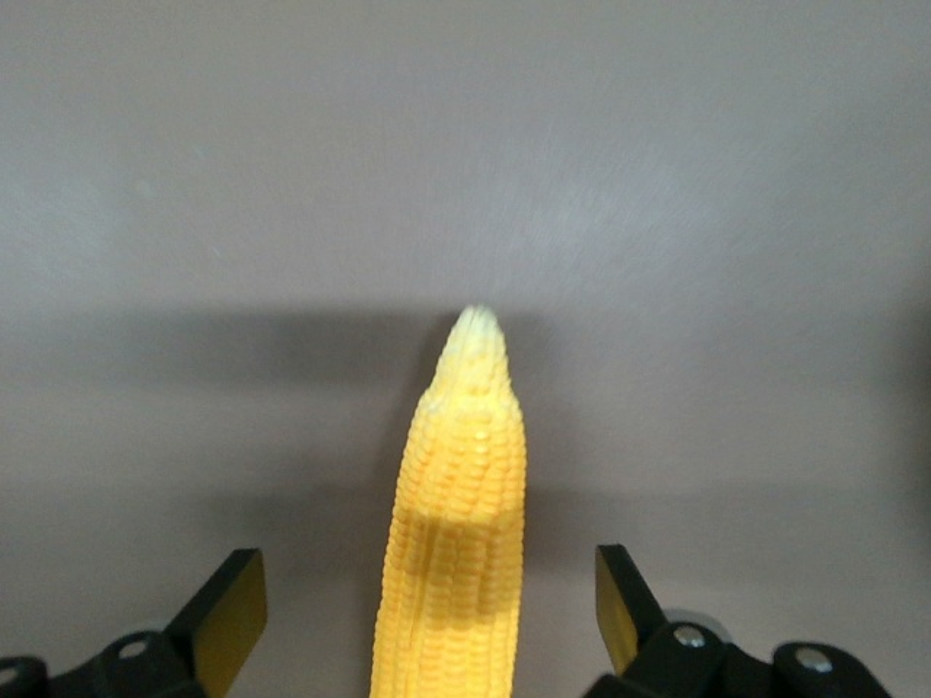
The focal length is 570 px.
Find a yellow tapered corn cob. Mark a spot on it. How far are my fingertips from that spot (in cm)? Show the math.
Where the fingertips would meet: pixel (432, 556), depth ~ 16.4 cm
Yellow tapered corn cob: pixel (454, 559), depth ~ 16.2 cm
Forward = object depth - fingertip depth = 16.2 - 16.4 = -0.2 cm
Right of the fingertips ~ 0.7 cm
Down from the fingertips ~ 0.0 cm
Total distance = sqrt(forward**2 + right**2 + down**2) = sqrt((-0.2)**2 + 0.7**2 + 0.0**2) = 0.7 cm
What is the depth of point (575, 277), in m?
0.195
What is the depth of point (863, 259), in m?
0.194
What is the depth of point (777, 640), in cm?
21.1
